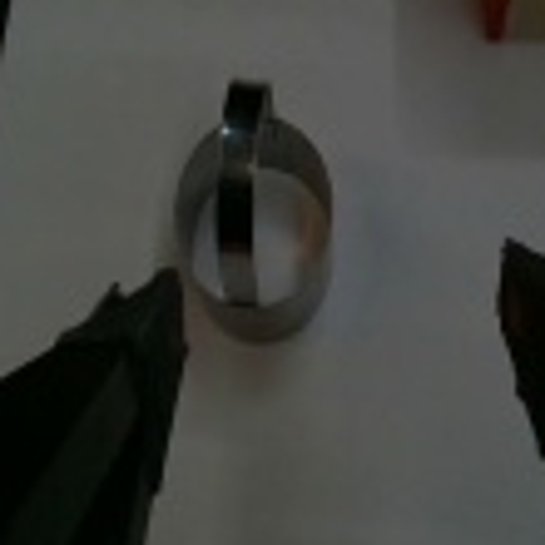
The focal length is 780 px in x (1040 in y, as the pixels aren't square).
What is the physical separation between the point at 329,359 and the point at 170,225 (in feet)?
0.245

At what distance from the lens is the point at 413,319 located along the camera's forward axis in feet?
0.950

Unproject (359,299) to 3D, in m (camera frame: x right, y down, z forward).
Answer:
(0.033, 0.008, 0.294)

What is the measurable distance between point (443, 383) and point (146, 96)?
0.151 m

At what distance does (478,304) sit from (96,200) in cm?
15.2

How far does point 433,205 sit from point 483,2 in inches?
3.09

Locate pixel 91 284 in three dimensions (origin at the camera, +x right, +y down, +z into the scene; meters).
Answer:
(-0.069, 0.003, 0.303)

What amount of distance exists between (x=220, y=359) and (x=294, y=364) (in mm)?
27

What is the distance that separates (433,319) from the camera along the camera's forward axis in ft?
0.948

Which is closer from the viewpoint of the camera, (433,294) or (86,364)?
(86,364)

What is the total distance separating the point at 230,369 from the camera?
289 millimetres

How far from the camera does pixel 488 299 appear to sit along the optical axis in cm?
29.0

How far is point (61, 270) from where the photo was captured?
0.306 meters

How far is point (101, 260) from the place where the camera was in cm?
30.6

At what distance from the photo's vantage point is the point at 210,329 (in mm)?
295

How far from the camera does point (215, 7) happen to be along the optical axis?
0.340 metres

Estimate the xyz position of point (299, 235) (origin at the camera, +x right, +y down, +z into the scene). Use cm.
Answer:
(1.1, -1.1, 30.1)

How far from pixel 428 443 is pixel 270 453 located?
2.20 inches

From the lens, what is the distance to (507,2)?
30.4 cm

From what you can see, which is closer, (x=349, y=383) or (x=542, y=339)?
(x=542, y=339)

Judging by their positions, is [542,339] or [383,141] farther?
[383,141]
